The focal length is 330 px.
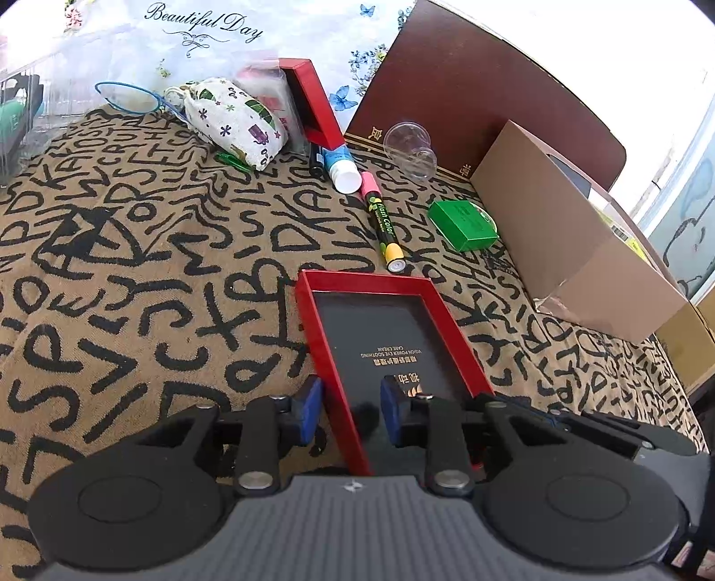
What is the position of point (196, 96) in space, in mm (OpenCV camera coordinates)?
(-158, -210, 263)

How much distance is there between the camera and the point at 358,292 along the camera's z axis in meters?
0.214

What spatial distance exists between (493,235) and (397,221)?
112 millimetres

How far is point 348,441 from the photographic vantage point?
0.133 meters

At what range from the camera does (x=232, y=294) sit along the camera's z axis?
18.7 cm

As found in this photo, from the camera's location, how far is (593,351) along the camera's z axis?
0.302 m

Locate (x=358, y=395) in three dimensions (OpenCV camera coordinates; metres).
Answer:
(0.003, 0.046, 0.160)

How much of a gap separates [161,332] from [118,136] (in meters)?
0.273

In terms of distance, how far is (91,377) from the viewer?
119 millimetres

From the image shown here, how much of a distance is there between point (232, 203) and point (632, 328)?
20.47 inches

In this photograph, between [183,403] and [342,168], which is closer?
[183,403]

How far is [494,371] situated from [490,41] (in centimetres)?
42.2

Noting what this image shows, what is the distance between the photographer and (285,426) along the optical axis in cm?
9.3

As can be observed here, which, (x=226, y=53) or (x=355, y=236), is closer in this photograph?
(x=355, y=236)

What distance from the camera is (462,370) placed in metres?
0.196

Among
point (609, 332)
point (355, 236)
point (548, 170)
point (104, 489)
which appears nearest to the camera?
point (104, 489)

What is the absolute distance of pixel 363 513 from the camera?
0.051 m

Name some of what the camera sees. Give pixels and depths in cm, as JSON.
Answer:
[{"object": "shallow red box tray", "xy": [384, 286], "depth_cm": 22.1}]
